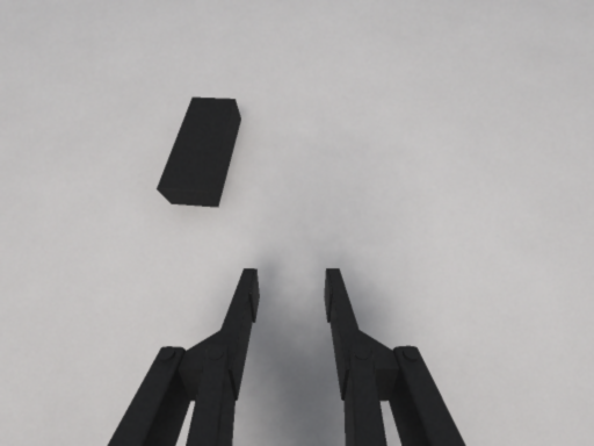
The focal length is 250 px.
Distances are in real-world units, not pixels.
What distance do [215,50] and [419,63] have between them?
191 mm

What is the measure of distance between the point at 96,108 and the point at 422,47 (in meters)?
0.297

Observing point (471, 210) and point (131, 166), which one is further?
point (131, 166)

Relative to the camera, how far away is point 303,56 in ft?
0.780

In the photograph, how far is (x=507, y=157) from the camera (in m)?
0.181

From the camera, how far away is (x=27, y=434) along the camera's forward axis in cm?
12.3

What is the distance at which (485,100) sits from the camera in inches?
8.08

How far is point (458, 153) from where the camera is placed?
0.184m

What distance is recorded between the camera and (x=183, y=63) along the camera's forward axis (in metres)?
0.240

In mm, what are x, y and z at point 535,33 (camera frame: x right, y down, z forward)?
(224, -178, 239)

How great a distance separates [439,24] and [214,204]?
0.916ft

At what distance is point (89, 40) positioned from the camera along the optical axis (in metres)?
0.262

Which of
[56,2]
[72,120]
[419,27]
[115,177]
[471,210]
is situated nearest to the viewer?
[471,210]

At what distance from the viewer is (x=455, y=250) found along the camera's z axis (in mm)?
154

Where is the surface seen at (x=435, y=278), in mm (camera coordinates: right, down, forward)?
(80, 32, 147)

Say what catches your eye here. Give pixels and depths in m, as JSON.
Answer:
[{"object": "box", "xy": [201, 153], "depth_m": 0.166}]

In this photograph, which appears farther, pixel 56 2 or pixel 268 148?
pixel 56 2
